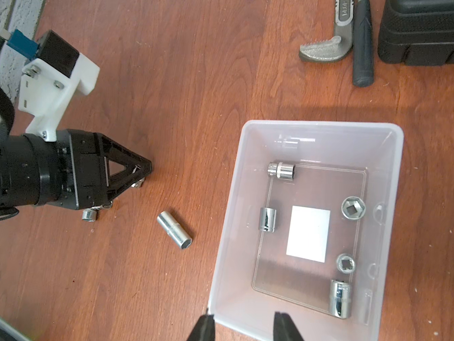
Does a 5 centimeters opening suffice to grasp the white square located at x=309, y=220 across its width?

Yep

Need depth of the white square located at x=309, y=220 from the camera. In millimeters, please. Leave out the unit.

219

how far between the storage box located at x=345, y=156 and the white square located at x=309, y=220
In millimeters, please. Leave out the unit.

63

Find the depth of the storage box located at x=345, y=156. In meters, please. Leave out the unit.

0.19

